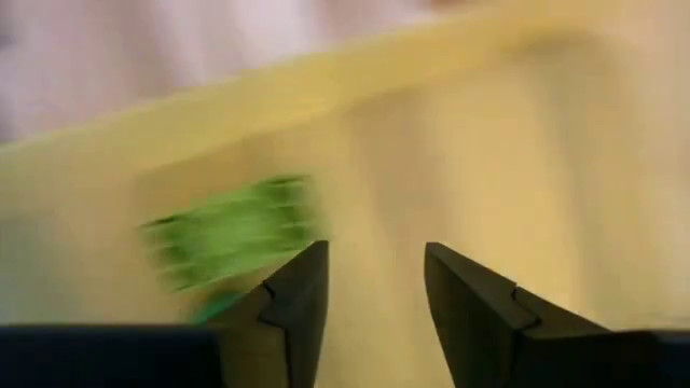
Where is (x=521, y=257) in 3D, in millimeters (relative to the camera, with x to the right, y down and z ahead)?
(86, 30, 170)

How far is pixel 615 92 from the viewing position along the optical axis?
16.4cm

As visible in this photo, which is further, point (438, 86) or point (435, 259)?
point (438, 86)

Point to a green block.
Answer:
[232, 231]

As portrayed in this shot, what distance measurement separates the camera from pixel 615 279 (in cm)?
17.6

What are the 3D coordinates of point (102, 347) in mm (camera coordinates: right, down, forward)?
(-25, 15, 35)

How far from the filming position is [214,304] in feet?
0.52

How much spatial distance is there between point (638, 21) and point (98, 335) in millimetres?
225

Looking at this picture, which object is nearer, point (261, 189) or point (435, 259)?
point (435, 259)

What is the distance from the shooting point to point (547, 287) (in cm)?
17.3

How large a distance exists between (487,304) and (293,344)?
0.04m

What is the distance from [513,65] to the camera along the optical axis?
0.16 metres

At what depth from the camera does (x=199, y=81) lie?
0.15 meters

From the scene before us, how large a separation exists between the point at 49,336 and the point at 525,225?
177mm

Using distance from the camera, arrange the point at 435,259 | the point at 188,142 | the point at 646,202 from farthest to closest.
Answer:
the point at 646,202, the point at 188,142, the point at 435,259

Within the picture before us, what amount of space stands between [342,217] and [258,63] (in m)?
0.08

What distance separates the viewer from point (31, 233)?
15.0 cm

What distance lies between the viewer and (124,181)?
15.1 centimetres
